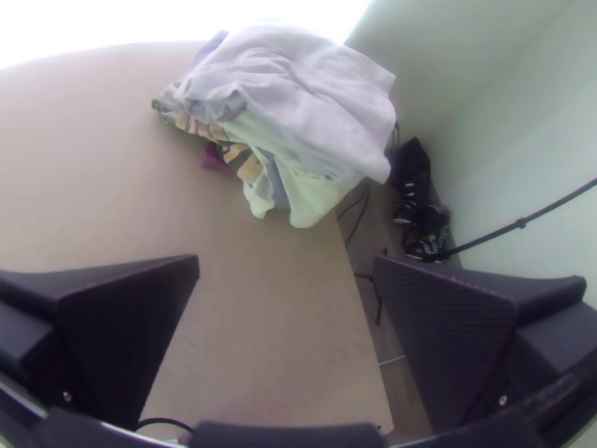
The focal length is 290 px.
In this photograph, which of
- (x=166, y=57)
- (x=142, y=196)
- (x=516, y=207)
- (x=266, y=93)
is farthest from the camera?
(x=516, y=207)

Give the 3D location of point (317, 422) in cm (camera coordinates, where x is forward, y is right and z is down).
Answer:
(31.6, 2.8, 27.0)

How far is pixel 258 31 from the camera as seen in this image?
0.311 meters

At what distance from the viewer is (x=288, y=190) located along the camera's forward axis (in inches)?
13.63

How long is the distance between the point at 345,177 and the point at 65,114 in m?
0.431

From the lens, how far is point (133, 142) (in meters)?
0.347

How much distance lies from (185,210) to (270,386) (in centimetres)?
25.0

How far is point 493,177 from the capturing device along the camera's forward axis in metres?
1.243

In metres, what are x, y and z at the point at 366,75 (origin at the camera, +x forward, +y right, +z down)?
(0.346, 0.095, -0.202)

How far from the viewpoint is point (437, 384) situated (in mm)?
66

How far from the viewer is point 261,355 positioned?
32.5cm

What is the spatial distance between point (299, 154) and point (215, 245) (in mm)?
156

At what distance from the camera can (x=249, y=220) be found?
1.238 ft

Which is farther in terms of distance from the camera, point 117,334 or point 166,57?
point 166,57

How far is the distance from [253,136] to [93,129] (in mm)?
254

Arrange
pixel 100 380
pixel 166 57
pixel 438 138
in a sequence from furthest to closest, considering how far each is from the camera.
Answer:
pixel 438 138 > pixel 166 57 > pixel 100 380

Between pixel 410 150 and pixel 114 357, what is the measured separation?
175.4 centimetres

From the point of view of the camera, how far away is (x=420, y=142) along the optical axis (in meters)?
1.621

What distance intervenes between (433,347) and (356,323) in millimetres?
332

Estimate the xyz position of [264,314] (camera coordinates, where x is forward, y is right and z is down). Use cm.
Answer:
(34.4, -4.1, 11.3)

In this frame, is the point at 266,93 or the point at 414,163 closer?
the point at 266,93

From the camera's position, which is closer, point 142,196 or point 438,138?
point 142,196

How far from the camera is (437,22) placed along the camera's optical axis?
0.729 meters
